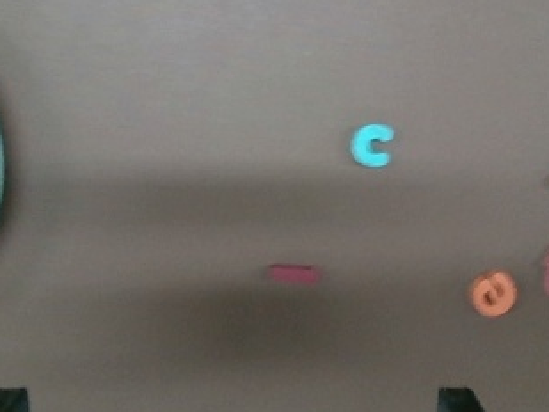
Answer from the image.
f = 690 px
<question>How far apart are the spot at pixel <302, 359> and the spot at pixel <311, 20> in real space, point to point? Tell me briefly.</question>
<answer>About 201 mm apart.</answer>
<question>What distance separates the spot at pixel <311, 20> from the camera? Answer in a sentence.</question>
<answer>It's 386 mm away.</answer>
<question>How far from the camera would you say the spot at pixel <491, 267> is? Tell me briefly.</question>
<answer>Roughly 424 mm.</answer>
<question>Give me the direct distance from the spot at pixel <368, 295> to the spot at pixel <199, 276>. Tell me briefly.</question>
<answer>Approximately 102 mm.</answer>
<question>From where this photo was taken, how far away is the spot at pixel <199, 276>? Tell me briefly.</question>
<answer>408 mm.</answer>
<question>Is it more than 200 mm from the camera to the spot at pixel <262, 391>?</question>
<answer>yep</answer>
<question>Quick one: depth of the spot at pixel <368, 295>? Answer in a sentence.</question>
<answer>The depth is 420 mm.</answer>
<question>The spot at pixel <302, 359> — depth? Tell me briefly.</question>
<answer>Looks like 423 mm.</answer>
